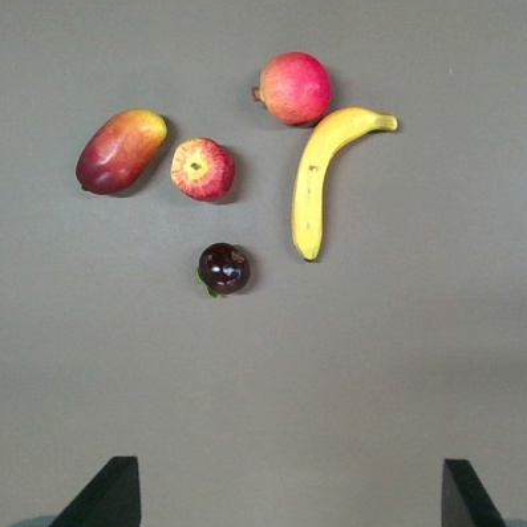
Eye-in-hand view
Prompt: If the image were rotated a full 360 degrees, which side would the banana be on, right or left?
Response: right

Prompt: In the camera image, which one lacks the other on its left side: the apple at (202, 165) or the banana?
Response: the apple

